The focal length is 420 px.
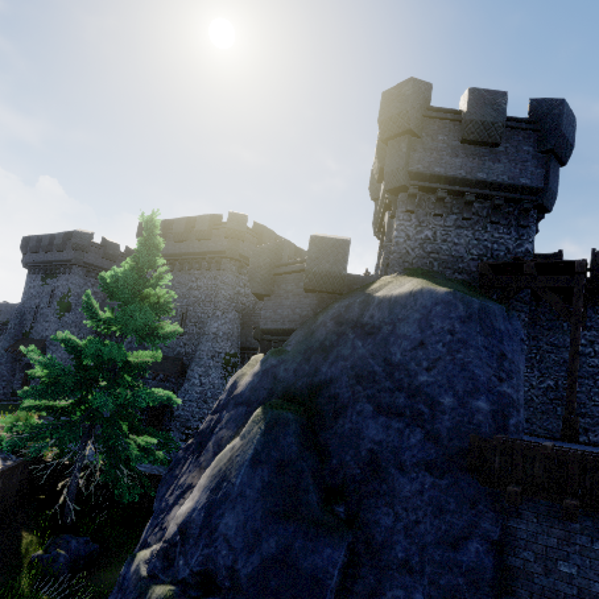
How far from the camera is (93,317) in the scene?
48.6 ft

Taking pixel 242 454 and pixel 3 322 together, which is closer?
pixel 242 454

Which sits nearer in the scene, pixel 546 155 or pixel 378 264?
pixel 546 155

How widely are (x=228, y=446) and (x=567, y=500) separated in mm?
7356

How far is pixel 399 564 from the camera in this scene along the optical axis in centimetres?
790

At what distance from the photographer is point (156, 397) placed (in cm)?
1334

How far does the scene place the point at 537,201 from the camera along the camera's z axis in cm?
1433

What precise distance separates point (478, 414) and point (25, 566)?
1235 centimetres

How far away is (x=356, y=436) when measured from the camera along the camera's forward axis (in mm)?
9749

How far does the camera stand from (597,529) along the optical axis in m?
7.19

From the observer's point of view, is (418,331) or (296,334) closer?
(418,331)

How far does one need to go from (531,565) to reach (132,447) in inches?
443

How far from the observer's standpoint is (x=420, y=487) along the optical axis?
860 cm

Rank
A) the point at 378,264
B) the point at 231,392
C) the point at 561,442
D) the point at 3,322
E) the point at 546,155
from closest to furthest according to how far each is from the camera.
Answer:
the point at 561,442
the point at 231,392
the point at 546,155
the point at 378,264
the point at 3,322

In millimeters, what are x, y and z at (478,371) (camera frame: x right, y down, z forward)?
(4354, 1755, 9816)

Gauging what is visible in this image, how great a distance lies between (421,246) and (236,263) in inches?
737

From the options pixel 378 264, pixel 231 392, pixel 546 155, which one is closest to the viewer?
pixel 231 392

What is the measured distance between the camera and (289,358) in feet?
40.9

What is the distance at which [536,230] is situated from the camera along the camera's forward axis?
14.8 meters

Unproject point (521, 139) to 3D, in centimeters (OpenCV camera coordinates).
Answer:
(785, -561, 1472)

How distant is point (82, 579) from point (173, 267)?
24649 mm

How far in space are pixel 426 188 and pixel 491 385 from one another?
7.86 m

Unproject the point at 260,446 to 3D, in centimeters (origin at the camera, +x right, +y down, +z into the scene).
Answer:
(-87, 339, 955)
